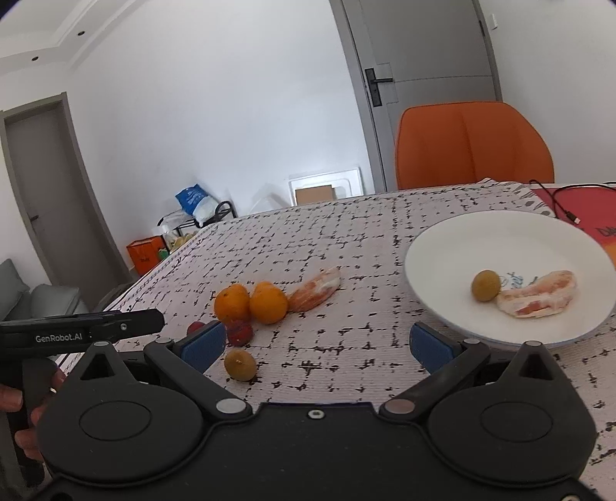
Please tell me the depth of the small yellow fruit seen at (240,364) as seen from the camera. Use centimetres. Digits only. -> 20.6
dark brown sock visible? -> No
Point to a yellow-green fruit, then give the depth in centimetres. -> (486,284), 20.6 cm
